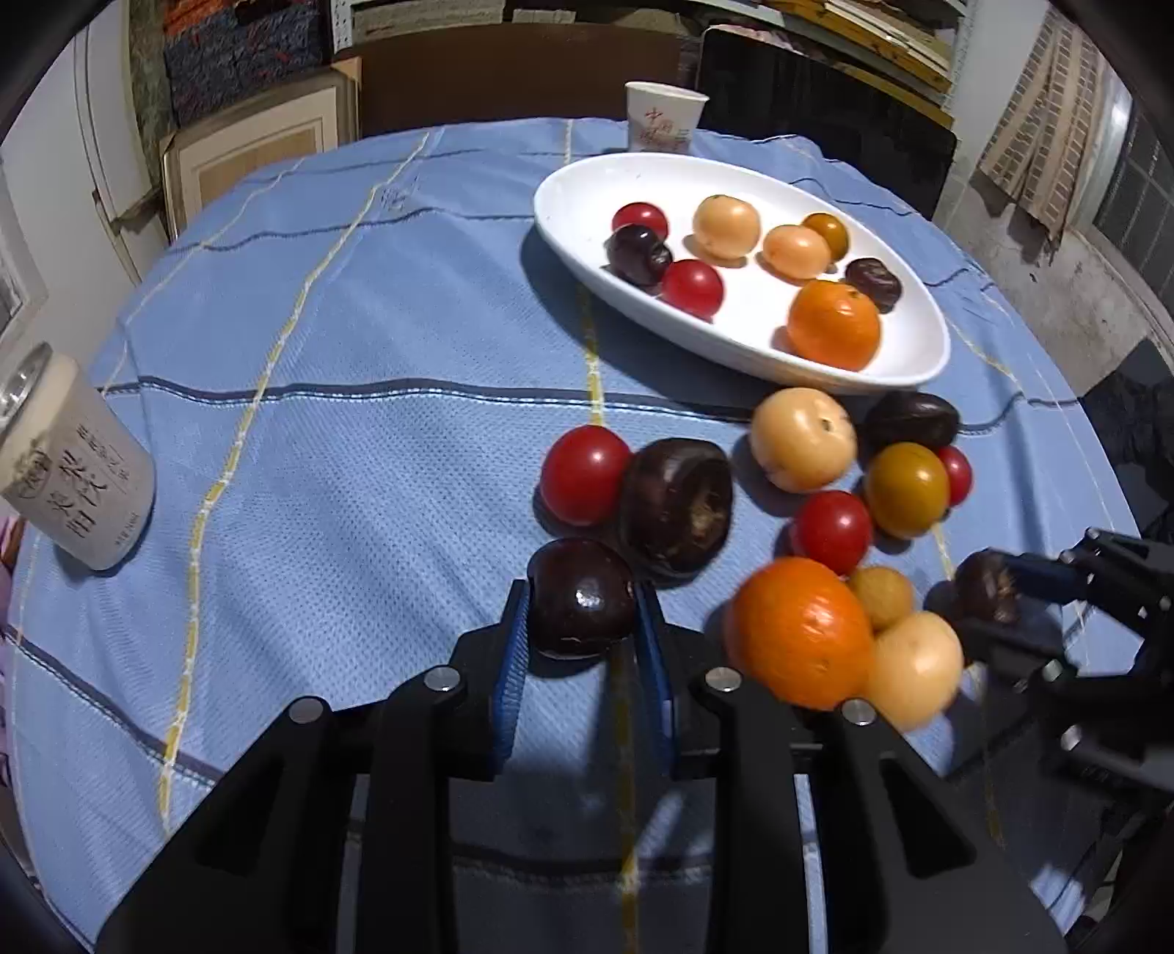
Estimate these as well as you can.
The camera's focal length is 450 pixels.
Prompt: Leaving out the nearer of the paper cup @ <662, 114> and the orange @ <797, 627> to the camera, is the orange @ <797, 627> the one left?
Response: No.

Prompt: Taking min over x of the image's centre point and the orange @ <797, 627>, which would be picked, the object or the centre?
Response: The centre.

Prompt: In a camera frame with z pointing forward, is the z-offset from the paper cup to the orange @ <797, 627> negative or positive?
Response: Negative.

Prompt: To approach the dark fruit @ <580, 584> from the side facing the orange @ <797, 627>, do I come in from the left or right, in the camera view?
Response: Right.

